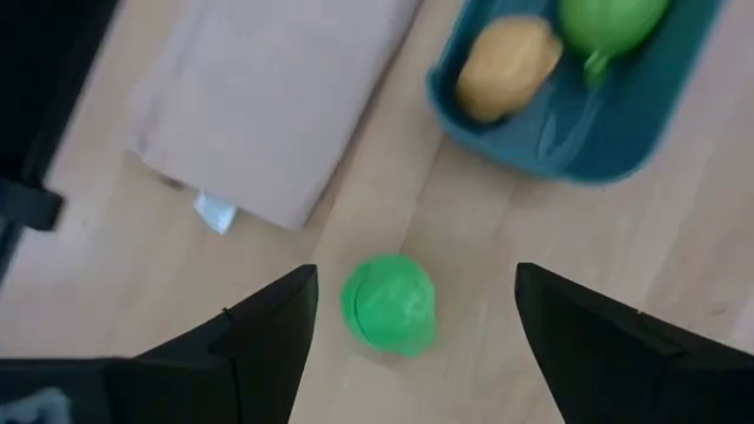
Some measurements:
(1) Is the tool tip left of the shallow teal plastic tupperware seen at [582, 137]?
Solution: yes
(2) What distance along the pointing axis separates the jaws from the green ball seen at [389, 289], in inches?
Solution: approximately 2.2 inches
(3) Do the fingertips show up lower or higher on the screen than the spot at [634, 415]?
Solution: higher
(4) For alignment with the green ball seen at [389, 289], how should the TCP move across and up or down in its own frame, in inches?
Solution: 0.2 inches to the left / 1.5 inches down
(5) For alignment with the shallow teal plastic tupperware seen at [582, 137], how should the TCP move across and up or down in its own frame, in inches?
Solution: 4.0 inches to the right / 0.9 inches up
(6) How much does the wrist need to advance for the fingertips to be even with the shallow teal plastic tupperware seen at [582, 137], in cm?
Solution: approximately 11.4 centimetres
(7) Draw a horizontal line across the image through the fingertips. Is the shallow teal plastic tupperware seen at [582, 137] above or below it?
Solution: above
